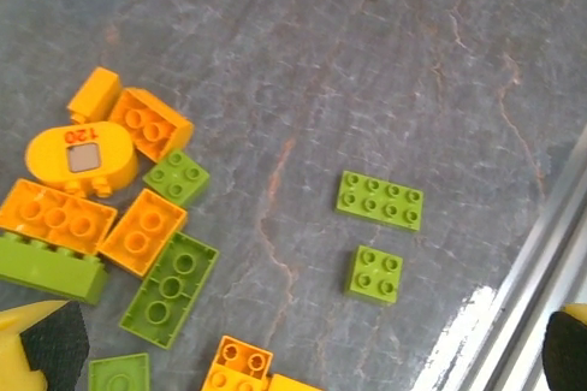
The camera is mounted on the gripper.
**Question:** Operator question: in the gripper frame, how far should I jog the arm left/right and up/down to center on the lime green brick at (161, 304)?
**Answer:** left 9.3 centimetres, down 13.7 centimetres

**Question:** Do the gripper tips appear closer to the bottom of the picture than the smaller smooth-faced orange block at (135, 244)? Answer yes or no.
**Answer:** yes

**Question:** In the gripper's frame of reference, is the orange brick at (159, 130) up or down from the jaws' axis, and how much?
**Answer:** down 5.7 centimetres

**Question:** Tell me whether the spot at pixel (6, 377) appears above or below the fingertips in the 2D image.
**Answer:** below

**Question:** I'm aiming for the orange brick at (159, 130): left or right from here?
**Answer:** left

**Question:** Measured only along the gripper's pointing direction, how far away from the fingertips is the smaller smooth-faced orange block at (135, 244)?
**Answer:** about 16.8 centimetres

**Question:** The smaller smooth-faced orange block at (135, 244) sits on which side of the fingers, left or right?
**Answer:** left

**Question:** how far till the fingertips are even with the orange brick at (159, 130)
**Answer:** about 22.6 centimetres

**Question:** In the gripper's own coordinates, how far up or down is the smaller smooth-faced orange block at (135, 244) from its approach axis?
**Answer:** down 11.0 centimetres

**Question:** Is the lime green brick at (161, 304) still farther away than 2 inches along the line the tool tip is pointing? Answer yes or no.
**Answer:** yes

